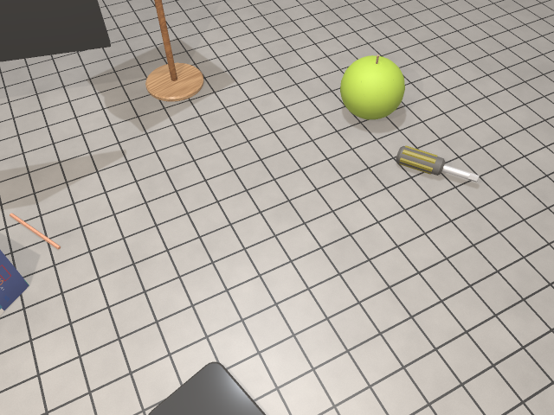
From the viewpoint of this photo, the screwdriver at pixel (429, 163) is 0.527 m away.
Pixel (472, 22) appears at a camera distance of 0.729 m.
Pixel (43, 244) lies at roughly 0.487 m from the camera.
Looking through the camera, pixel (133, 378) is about 0.404 m away.
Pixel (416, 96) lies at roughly 0.624 m from the camera.
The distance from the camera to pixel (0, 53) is 0.447 m.
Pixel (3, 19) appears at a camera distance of 0.425 m.
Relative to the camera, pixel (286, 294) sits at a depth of 0.451 m.
